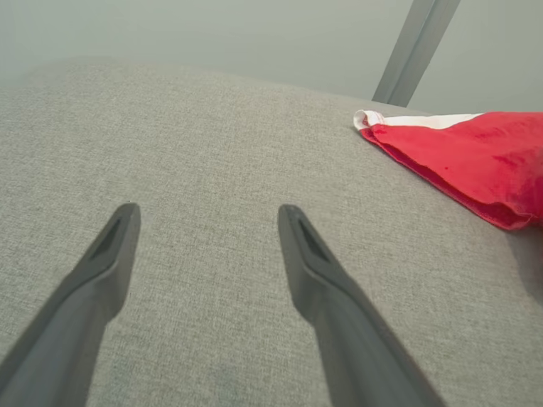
Depth of the garment at (524, 158) minus depth of the surface at (40, 342), in cm? Leave out the unit.
26.2
Please give distance of the garment at (524, 158) from the surface at (40, 342). I need it in cm. Leave out the unit.
36.3
Tell me the distance between the camera and the surface at (175, 396). I need it in cm. Leave out the unit.
14.7
Looking at this photo, is the surface at (126, 263) farther from the camera than the surface at (190, 42)? Write 1 for yes and 0 for no.
0
